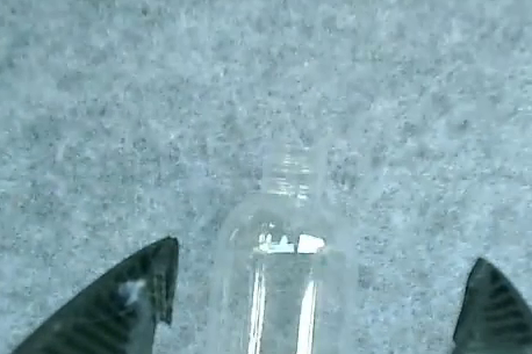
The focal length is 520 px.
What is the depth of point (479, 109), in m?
0.177
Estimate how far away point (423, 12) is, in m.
0.172
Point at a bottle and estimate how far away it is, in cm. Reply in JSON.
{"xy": [284, 269], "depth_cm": 17.5}
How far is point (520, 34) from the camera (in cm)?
17.6
